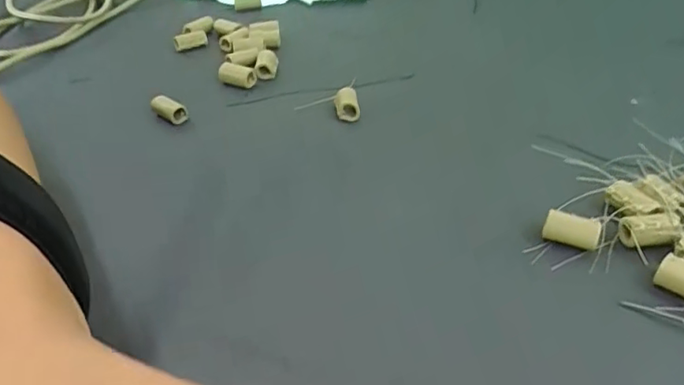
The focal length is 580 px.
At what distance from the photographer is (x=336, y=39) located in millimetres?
397

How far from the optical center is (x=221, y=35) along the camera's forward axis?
38.6 cm

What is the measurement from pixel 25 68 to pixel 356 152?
22.7 centimetres

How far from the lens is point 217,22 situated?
39.5cm

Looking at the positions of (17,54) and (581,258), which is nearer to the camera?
(581,258)

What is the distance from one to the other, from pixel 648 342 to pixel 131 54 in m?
0.320

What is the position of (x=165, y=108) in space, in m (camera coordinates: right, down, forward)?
(-0.095, -0.045, 0.310)

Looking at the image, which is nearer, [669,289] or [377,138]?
[669,289]

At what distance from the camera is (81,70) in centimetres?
37.5

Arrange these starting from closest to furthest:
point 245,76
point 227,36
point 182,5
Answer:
1. point 245,76
2. point 227,36
3. point 182,5

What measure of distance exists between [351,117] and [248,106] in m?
0.063

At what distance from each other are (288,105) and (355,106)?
1.58 inches

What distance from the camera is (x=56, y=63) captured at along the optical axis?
0.378m

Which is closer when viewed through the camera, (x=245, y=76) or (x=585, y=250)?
(x=585, y=250)

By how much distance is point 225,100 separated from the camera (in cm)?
33.4

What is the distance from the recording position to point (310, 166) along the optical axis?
295mm

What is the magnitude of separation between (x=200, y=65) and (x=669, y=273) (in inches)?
11.89

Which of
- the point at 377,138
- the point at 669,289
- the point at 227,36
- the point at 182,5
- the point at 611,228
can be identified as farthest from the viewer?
the point at 182,5

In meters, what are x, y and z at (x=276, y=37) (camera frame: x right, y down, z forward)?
(-0.043, -0.101, 0.378)

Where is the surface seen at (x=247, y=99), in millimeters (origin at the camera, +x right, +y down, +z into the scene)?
(-54, -53, 332)

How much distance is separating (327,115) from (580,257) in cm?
14.3

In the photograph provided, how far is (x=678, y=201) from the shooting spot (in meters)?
0.230

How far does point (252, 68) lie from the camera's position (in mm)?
341
